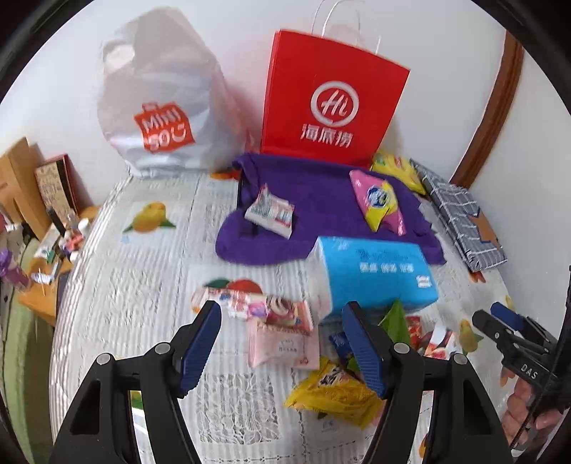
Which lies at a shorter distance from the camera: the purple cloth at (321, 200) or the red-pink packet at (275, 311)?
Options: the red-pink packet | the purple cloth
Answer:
the red-pink packet
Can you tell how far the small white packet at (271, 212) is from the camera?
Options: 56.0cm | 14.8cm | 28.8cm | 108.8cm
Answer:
28.8cm
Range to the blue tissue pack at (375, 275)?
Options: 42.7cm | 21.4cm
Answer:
21.4cm
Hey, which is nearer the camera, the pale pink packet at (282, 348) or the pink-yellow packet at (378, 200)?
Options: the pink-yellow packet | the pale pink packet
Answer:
the pale pink packet
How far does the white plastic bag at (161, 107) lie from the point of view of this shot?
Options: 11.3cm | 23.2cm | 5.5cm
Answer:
23.2cm
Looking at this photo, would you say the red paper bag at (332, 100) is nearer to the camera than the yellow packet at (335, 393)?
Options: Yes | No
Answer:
No
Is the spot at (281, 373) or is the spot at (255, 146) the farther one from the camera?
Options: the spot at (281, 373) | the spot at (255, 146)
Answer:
the spot at (255, 146)
